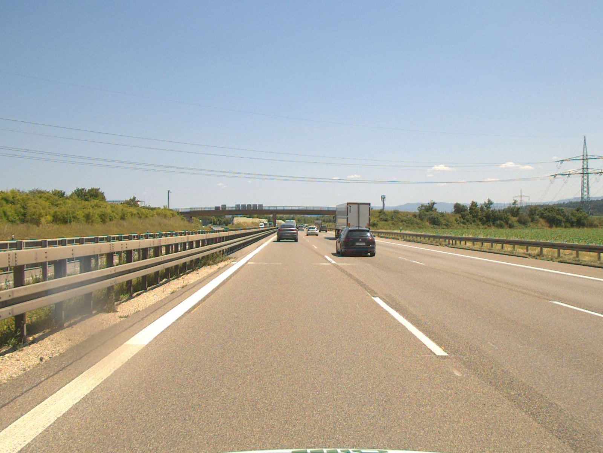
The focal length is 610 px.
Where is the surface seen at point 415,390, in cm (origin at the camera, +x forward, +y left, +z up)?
(560, -105, -144)

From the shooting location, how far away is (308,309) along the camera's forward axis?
11.2 metres

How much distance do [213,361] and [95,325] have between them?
132 inches

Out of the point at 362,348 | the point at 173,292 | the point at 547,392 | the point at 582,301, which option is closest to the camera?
the point at 547,392

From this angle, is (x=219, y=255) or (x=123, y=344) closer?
(x=123, y=344)

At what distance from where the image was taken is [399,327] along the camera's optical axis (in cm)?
924

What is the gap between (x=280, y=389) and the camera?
223 inches

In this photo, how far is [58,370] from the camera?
250 inches

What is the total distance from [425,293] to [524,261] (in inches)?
575

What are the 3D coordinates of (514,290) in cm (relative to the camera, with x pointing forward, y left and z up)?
(1439, -506, -145)

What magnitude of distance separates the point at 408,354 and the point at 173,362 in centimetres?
274

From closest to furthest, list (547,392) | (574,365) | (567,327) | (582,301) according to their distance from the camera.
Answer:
(547,392) → (574,365) → (567,327) → (582,301)

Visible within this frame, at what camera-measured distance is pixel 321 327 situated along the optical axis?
29.6 ft

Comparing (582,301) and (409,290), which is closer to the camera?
(582,301)

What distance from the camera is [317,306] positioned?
1132 centimetres

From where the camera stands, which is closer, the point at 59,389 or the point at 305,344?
the point at 59,389

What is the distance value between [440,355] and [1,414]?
15.3 feet

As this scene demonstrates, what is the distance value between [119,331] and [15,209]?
6684cm

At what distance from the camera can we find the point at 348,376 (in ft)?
20.3

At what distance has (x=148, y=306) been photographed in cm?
1147

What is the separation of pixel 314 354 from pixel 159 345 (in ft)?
6.69

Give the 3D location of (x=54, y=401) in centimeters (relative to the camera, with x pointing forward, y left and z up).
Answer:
(526, 213, -143)

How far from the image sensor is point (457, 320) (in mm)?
9918
